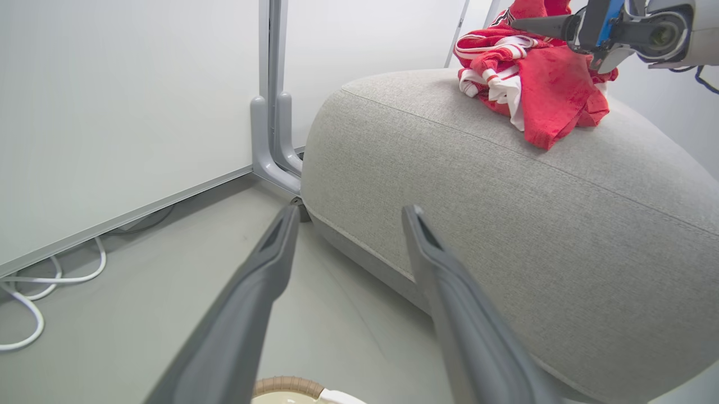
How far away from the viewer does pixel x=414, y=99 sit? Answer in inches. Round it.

~14in

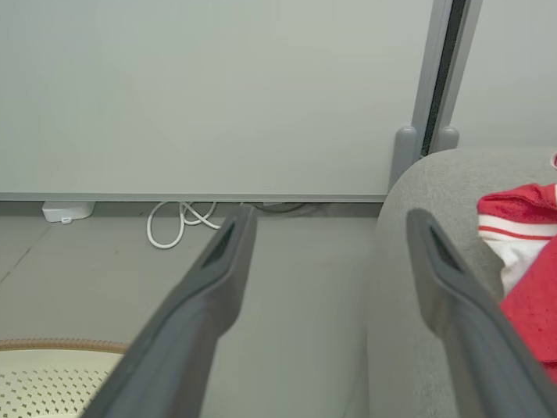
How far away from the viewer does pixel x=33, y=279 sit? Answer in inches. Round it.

~30in

